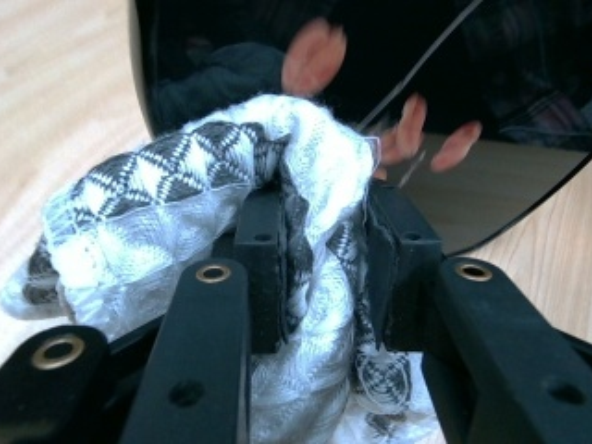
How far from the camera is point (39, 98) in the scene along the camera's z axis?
0.216 metres

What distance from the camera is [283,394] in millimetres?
82

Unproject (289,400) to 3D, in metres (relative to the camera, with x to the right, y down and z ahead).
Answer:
(-0.001, 0.036, 0.082)

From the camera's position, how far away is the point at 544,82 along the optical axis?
0.133 meters

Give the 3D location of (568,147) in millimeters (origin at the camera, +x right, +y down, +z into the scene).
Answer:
(107, -29, 157)

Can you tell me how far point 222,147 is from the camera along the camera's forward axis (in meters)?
0.084

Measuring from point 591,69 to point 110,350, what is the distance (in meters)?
0.163

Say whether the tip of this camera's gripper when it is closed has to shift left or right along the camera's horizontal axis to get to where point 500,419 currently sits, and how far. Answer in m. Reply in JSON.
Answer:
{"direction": "right", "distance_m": 0.022}

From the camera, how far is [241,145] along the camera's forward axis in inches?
3.39

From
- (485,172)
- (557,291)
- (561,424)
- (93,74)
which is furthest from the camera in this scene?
(93,74)

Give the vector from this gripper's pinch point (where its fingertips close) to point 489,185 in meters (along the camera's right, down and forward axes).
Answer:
(0.075, -0.010, 0.055)

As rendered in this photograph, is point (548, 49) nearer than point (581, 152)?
Yes

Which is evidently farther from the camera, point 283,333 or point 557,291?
point 557,291

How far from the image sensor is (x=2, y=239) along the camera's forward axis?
0.564 ft

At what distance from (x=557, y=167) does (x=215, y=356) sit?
6.56 inches

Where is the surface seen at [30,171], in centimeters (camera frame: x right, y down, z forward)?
(-12.9, -2.5, 19.2)

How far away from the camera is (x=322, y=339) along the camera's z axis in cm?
8.4

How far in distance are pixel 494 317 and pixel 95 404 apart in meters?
0.061

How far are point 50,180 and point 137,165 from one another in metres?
0.139

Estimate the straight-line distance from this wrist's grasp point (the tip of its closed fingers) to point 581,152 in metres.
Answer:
0.126

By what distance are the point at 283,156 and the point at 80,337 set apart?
5.5 centimetres

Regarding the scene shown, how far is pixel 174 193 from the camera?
0.083 m

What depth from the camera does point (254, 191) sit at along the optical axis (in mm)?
95

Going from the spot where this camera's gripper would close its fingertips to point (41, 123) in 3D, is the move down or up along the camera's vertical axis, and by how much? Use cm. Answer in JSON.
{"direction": "up", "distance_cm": 4.7}

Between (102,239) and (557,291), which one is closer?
(102,239)

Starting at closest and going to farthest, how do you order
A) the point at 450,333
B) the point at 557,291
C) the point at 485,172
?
the point at 450,333
the point at 485,172
the point at 557,291

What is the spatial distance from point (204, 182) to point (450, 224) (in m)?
0.126
